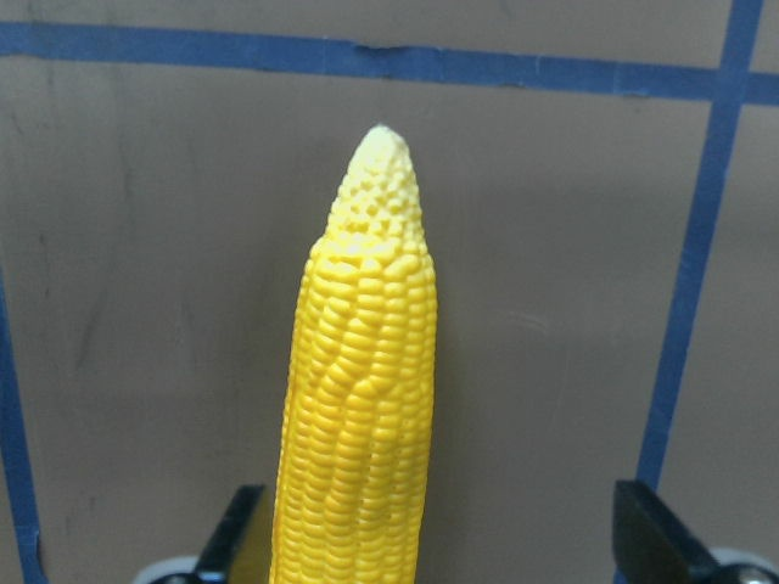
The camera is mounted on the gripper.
* **end effector tip to the corn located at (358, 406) distance:** 35 mm
